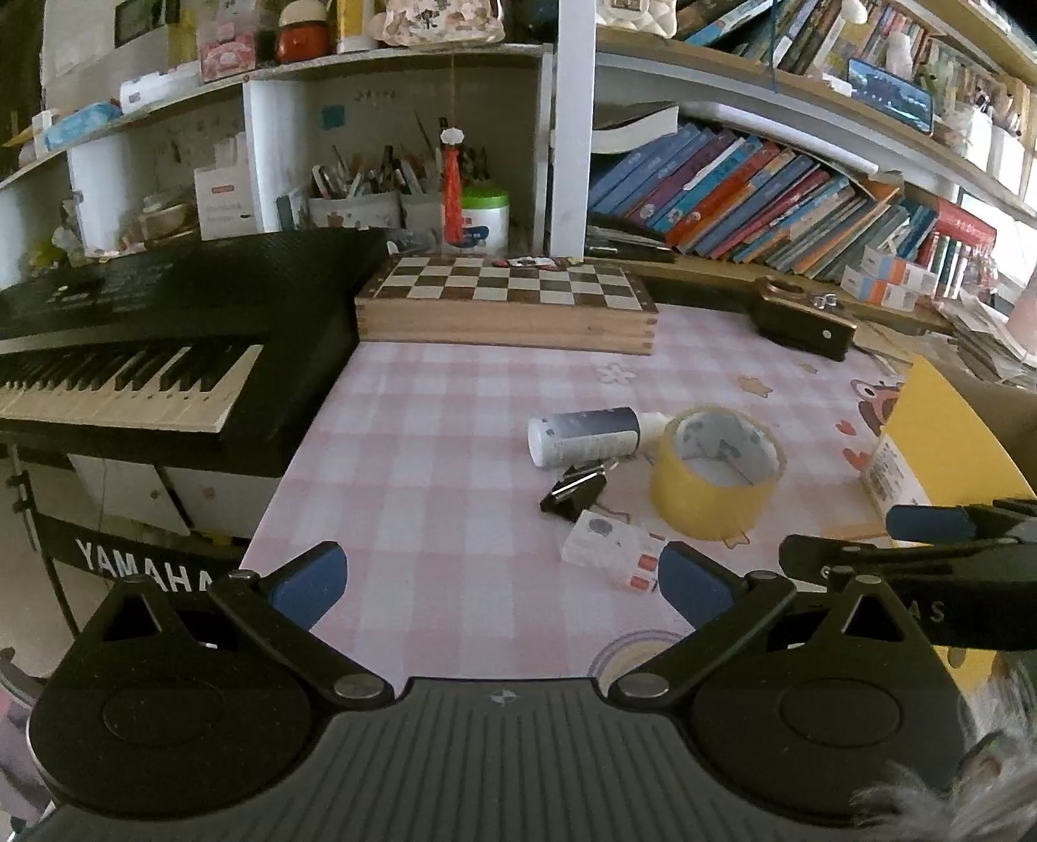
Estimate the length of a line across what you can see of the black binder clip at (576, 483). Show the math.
Real size ≈ 2.6 cm
Edge pixels: (564, 473), (596, 499)
Size in the image = √((596 - 564)² + (499 - 473)²) = 41 px
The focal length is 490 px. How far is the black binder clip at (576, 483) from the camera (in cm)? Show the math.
Depth = focal length · real size / size in the image = 490 · 2.6 / 41 = 31.1 cm
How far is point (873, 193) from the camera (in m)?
0.514
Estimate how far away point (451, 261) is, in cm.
52.0
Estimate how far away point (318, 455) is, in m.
0.328
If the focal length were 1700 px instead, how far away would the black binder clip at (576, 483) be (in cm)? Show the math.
Depth = focal length · real size / size in the image = 1700 · 2.6 / 41 = 107.8 cm
